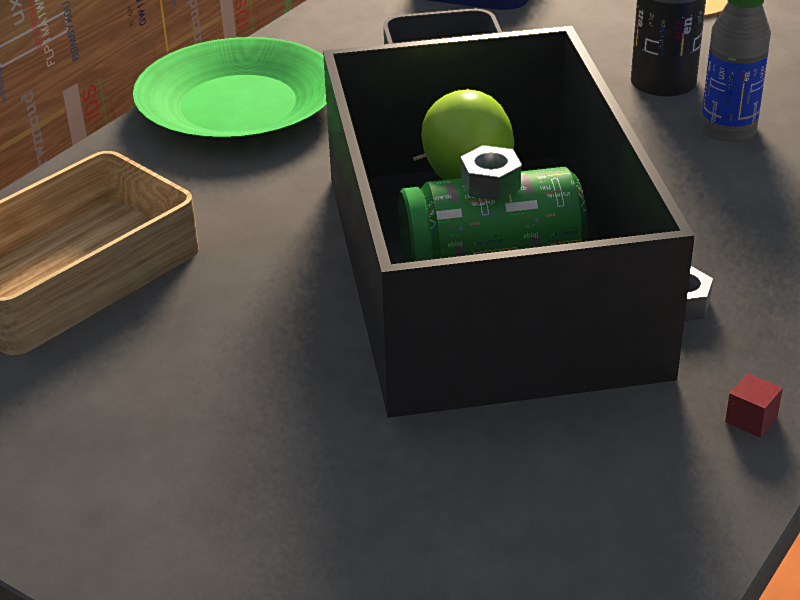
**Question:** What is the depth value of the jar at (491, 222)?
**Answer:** Its depth is about 1026 millimetres.

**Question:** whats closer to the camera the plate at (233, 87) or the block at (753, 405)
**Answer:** The block sits closer.

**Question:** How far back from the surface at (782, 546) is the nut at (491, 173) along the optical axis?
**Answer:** It's 149 millimetres deeper.

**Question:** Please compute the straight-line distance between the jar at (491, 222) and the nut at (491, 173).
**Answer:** Best guess: 37 millimetres.

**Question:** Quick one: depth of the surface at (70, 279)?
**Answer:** 1019 millimetres from the camera.

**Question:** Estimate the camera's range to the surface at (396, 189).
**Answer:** Approximately 1169 millimetres.

